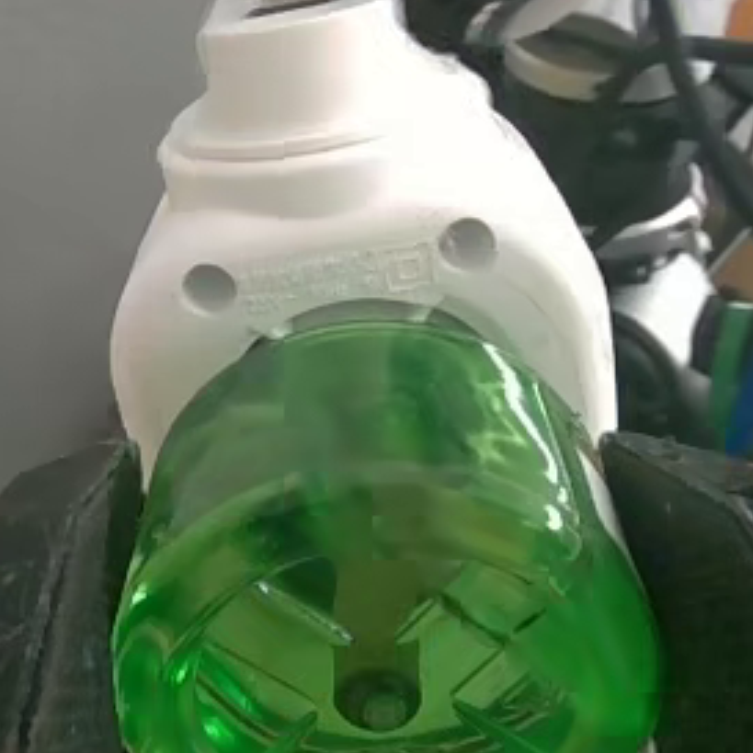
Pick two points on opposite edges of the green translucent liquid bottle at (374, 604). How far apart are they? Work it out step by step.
True span ≈ 4.0 cm
Endpoints: (118, 690), (602, 528)
Span in pixels = sqrt((602 - 118)^2 + (690 - 528)^2) = 510 px
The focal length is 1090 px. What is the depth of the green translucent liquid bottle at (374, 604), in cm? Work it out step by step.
Distance from the camera = focal length * true span / span in pixels = 1090 * 4.0 / 510 = 8.5 cm
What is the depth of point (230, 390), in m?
0.102
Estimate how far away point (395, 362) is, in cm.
9.5
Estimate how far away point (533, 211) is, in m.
0.104
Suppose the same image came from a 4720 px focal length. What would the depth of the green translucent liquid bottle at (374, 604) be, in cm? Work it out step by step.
Distance from the camera = focal length * true span / span in pixels = 4720 * 4.0 / 510 = 37.0 cm
